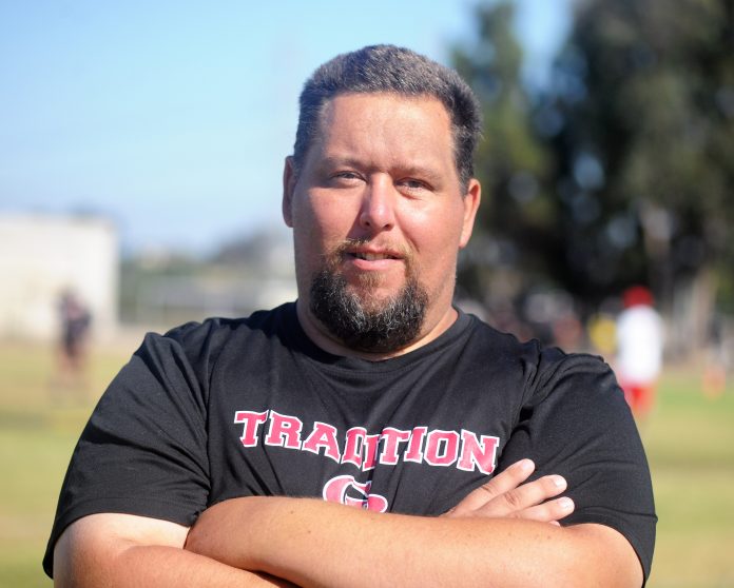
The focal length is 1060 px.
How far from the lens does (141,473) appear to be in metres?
2.33

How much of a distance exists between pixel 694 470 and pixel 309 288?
36.6 feet

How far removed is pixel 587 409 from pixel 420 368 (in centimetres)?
40

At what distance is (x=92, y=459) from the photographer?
2330mm

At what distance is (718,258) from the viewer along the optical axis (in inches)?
1724

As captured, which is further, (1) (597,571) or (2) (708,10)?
(2) (708,10)

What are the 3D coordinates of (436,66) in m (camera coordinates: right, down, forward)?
(0.17, -0.55, 2.56)

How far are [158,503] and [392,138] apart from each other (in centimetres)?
97

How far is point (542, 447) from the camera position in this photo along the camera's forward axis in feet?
7.81

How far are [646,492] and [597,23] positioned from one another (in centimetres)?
4236

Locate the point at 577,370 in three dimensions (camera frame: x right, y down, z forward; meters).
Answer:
(0.50, 0.18, 2.50)

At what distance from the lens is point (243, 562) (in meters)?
2.19

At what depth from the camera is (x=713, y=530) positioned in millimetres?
9062

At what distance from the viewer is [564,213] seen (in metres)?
47.8

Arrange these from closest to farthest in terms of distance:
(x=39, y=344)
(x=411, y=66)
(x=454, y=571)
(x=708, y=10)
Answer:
(x=454, y=571), (x=411, y=66), (x=708, y=10), (x=39, y=344)

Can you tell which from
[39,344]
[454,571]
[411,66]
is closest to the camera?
[454,571]

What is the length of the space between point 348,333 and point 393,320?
0.11 metres

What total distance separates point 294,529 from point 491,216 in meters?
46.9

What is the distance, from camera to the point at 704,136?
40500 millimetres

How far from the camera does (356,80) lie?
2494 mm

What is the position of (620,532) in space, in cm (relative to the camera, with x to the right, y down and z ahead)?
(54, 51, 226)

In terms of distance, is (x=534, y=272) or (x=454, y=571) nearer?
(x=454, y=571)

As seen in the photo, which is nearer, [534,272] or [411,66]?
[411,66]
